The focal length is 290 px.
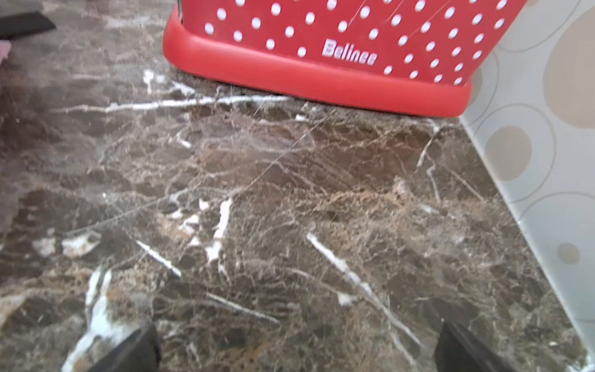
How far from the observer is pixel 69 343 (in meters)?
0.132

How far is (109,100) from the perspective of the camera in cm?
21.1

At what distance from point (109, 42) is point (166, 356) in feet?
0.781

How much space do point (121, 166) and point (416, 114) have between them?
0.245 metres

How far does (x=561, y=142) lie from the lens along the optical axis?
0.914ft

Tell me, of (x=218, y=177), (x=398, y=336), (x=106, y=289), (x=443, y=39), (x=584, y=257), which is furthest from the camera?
(x=584, y=257)

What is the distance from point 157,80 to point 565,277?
0.393 meters

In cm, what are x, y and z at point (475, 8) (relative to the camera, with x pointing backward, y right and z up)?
(-20.4, 12.7, 11.8)

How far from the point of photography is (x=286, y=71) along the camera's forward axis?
9.05 inches

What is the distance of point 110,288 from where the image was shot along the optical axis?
147 millimetres

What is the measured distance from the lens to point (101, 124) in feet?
0.650

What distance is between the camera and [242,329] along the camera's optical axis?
0.495 feet

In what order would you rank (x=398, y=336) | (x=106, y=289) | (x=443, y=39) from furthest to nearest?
(x=443, y=39) > (x=398, y=336) > (x=106, y=289)

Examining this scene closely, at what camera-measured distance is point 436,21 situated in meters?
0.209

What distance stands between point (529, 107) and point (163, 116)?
36.1cm

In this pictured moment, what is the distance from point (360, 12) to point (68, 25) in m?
0.243

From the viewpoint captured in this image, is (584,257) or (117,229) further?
(584,257)

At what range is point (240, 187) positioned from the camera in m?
0.197

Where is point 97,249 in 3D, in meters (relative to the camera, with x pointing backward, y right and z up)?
(-0.155, -0.105, -0.031)

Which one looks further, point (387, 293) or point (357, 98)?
point (357, 98)

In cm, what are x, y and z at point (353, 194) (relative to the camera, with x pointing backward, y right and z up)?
(-21.7, 4.2, -0.5)

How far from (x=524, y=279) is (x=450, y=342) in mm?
169

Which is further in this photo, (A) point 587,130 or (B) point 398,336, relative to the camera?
(A) point 587,130
